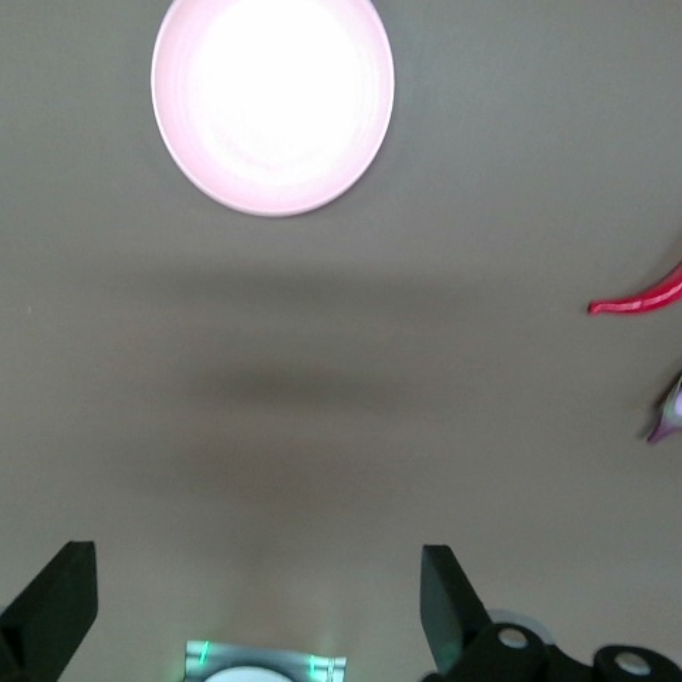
The pink plate seen at 272,100: nearer than 60 cm to the end effector's fingertips?
(1) No
(2) Yes
-> 2
